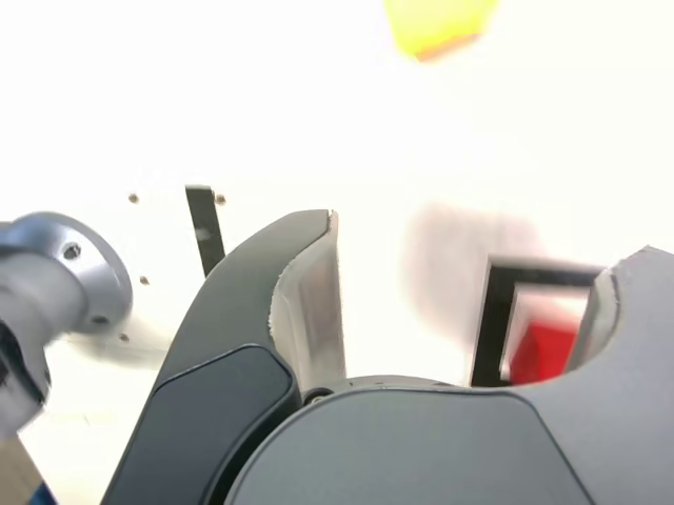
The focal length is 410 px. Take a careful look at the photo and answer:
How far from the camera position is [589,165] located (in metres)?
0.209

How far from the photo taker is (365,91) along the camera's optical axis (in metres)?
0.215

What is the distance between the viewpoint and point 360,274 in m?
0.268

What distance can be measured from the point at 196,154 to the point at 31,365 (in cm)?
16.8

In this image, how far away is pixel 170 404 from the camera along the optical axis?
6.7cm

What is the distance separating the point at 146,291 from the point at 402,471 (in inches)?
11.96

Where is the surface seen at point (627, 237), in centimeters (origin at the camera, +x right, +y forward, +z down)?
(16.0, 22.2, -0.9)

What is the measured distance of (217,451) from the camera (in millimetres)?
60

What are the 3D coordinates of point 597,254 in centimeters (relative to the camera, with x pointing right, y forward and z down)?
(14.8, 22.9, 0.1)

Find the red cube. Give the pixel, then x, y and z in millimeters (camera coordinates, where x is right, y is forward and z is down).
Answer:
(542, 352), at (123, 240, 59)

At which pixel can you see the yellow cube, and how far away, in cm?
(438, 26), 18.7 cm

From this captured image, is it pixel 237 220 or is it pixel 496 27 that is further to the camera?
pixel 237 220

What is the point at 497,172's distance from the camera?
22.0 centimetres

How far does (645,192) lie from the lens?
0.688ft

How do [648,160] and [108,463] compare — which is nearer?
[648,160]

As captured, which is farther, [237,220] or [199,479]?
[237,220]

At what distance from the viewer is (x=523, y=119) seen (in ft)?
0.675

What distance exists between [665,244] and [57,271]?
1.249 ft

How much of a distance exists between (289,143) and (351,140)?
0.036 meters
